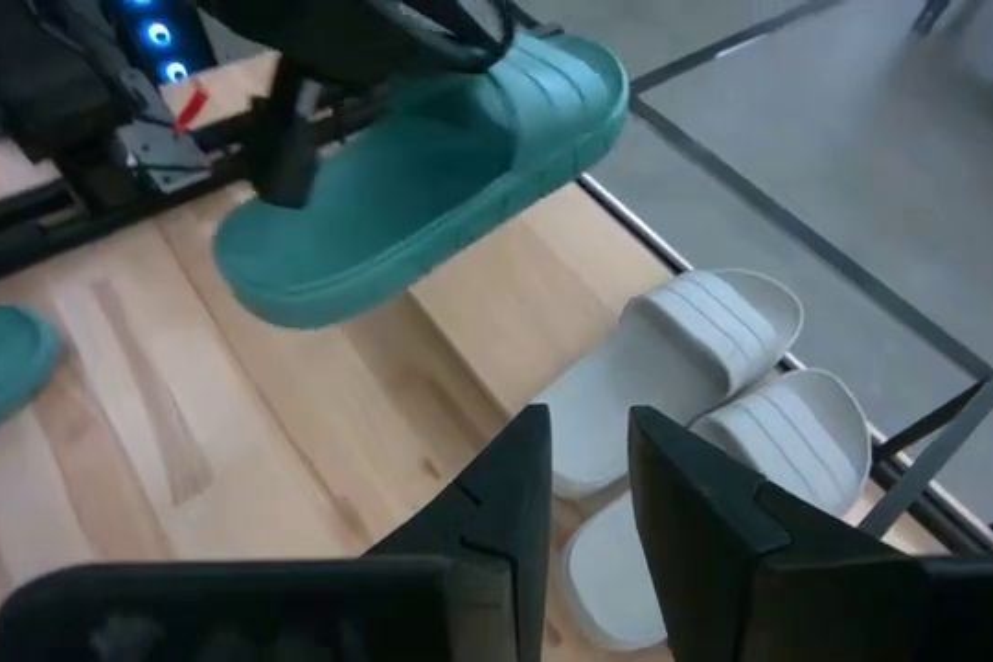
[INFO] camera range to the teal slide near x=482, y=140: 0.307 m
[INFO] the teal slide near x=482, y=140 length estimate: 0.230 m
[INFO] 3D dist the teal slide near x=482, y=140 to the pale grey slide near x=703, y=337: 0.206 m
